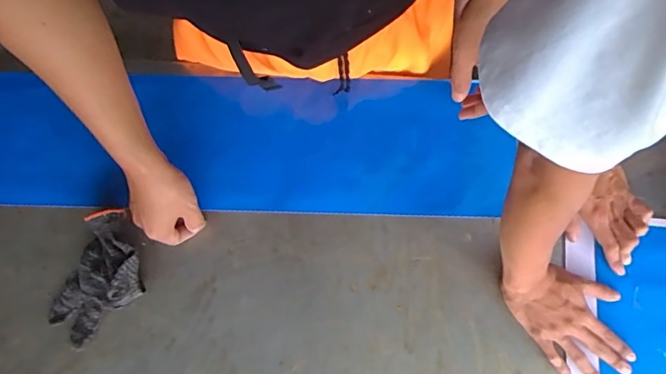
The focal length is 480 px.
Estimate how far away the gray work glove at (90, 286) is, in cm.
62.1
